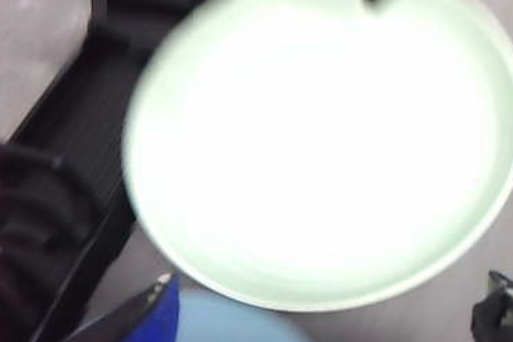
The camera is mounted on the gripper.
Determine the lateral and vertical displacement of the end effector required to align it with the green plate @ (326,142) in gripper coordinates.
Left by 0.003 m and down by 0.030 m.
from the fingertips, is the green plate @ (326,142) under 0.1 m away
No.
